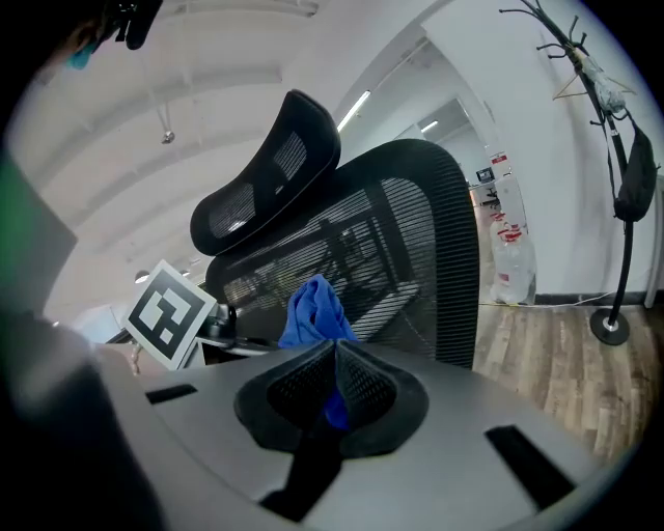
[request] What's the camera depth reading for the surface at column 269, row 226 in inches? Round it.
[reply] Around 9 inches
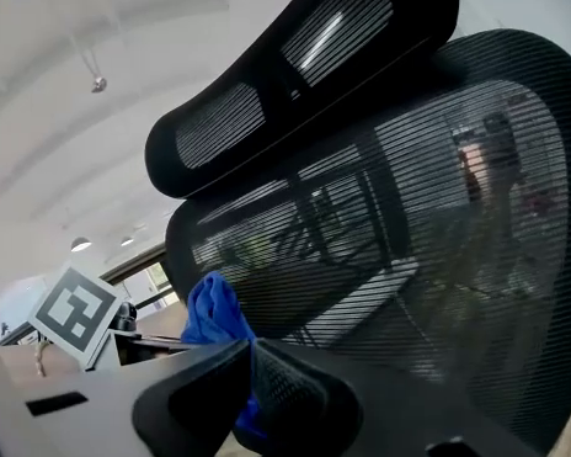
[request] What's the camera depth reading for the surface at column 373, row 132 in inches? Round it.
[reply] Around 6 inches
